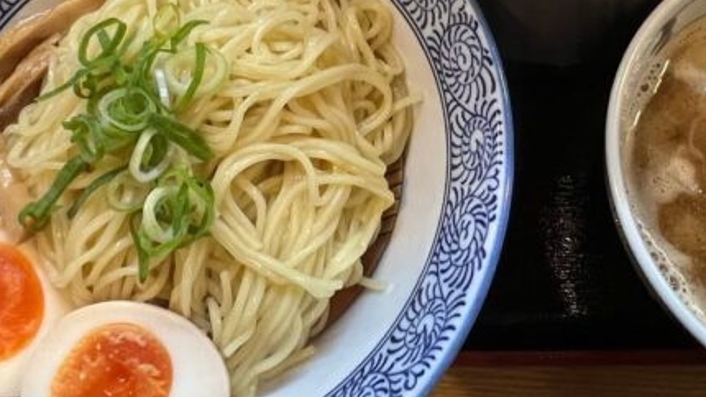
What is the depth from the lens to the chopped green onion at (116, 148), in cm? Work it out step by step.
Edge pixels: (144, 41), (144, 280)
Real size parallel to the image plane ≈ 7.2 cm
Size in pixels = 280 - 41 = 239 px
Focal length ≈ 1010 px
Depth = focal length · real size / size in pixels = 1010 · 7.2 / 239 = 30.4 cm
